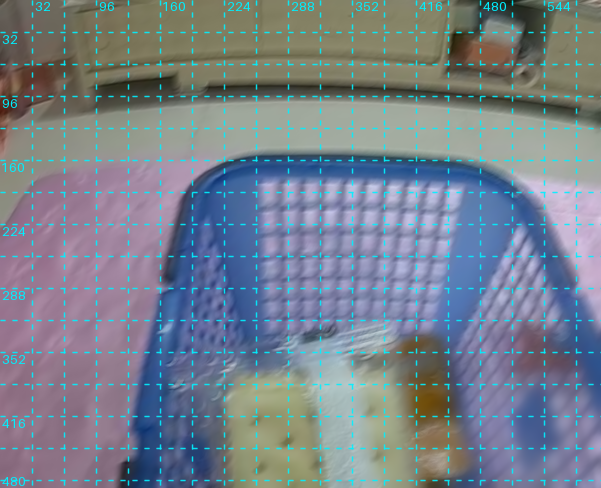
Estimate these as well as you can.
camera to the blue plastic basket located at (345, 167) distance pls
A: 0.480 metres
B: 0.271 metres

B

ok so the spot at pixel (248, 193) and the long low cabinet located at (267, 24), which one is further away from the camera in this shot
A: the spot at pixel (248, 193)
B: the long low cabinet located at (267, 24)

B

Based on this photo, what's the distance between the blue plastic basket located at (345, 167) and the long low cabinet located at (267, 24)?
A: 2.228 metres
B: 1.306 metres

B

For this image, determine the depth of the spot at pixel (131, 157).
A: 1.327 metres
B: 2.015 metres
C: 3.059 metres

A

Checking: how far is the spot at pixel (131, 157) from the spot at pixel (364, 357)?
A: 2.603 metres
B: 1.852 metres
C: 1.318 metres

C

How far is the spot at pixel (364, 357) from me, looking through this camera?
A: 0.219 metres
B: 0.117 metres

B

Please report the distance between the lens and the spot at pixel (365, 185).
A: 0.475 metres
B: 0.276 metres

B

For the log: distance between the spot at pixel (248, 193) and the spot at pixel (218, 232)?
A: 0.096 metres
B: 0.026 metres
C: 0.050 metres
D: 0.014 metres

B

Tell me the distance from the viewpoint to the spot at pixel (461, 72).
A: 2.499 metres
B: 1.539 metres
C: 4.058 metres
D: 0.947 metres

B

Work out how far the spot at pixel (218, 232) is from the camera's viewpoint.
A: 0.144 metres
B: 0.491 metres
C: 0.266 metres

C

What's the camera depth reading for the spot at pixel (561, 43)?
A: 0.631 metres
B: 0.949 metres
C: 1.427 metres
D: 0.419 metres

C

